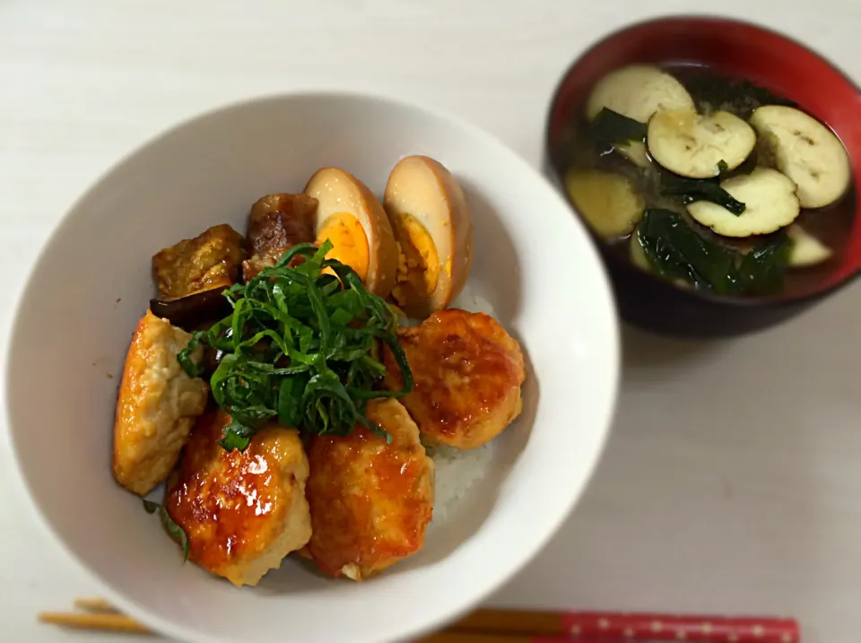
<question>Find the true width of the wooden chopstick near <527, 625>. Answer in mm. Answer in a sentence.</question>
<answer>It measures about 7 mm.</answer>
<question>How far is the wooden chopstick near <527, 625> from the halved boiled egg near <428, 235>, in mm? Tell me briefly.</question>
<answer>Roughly 113 mm.</answer>
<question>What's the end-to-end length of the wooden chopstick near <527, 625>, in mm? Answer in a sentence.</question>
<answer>I'd guess 206 mm.</answer>
